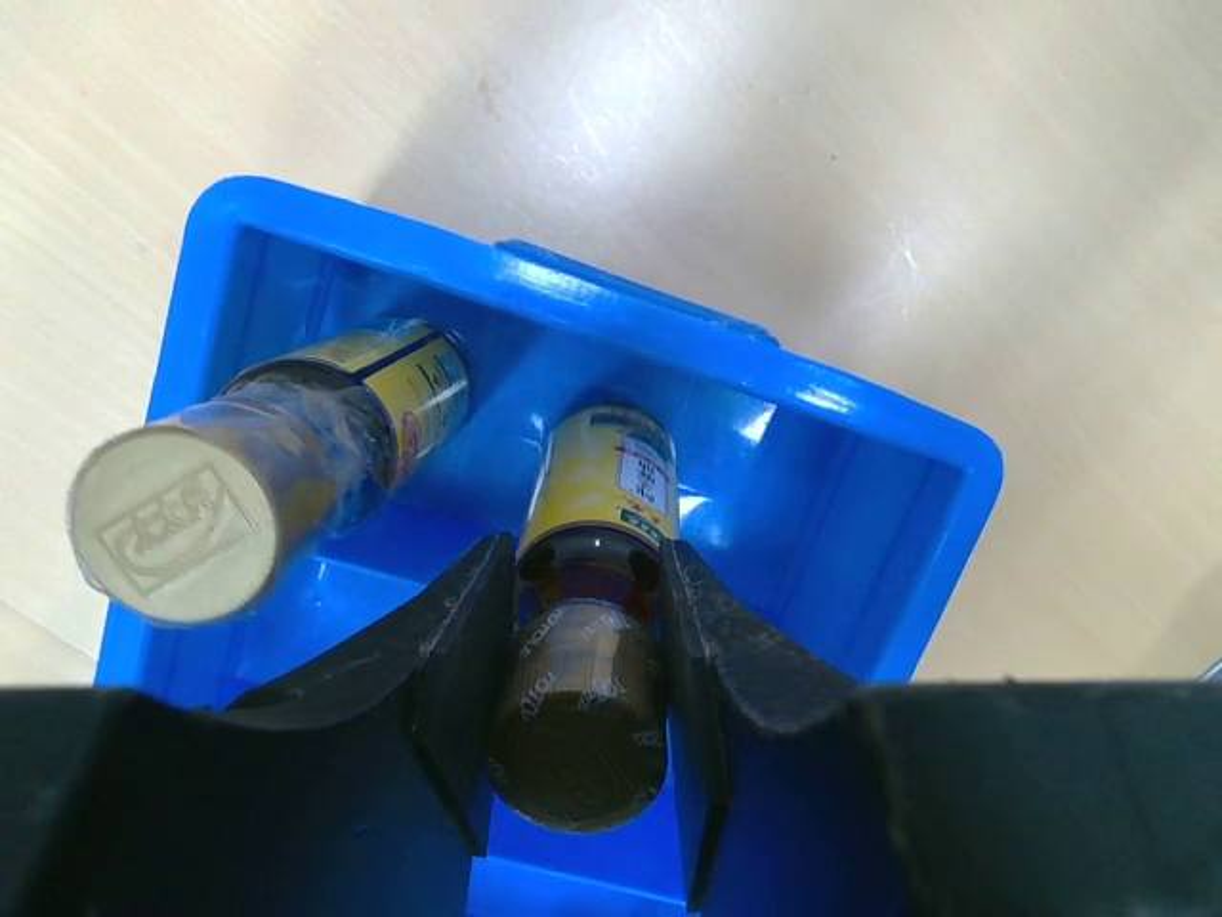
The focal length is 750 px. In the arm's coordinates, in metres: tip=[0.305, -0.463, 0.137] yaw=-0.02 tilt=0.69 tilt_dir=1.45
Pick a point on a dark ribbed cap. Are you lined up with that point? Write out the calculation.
Dark ribbed cap: at (579, 721)
Spot straight below the gripper: (587, 550)
Gap right in the image ≈ -0.003 m
Gap up in the image ≈ -0.010 m
Image right, in the arm's axes = (cos(yaw), sin(yaw)) = (cos(-0.02), sin(-0.02)) = (1.000, -0.020)
Image up, in the arm's axes = (-sin(yaw), cos(yaw)) = (0.020, 1.000)
Move = gap right · image right + gap up · image up = -0.003 · (1.000, -0.020) + (-0.010) · (0.020, 1.000) = (-0.003, -0.010) m
New position = tip + move = (0.305, -0.463) + (-0.003, -0.010) = (0.302, -0.473) m
Length of the move = √((-0.003)² + (-0.010)²) = 0.010 m
Lined up (within 0.02 m)? 0.010 < 0.02, so yes
